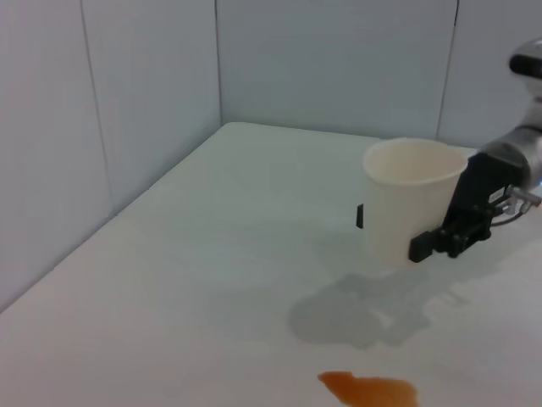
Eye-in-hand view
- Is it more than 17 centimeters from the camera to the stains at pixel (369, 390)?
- yes
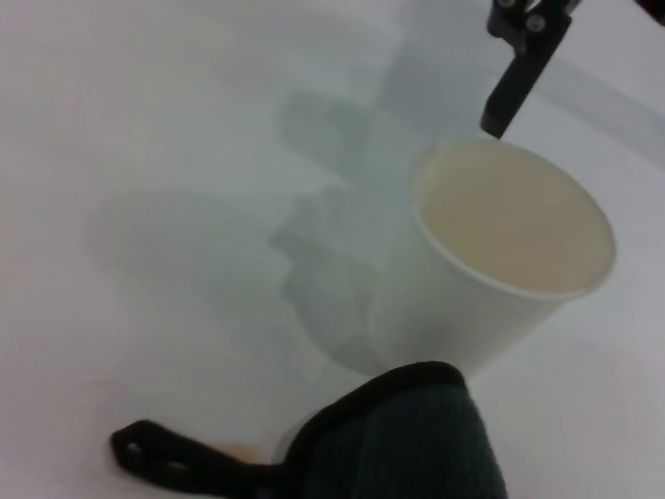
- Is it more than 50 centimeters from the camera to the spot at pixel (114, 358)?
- no
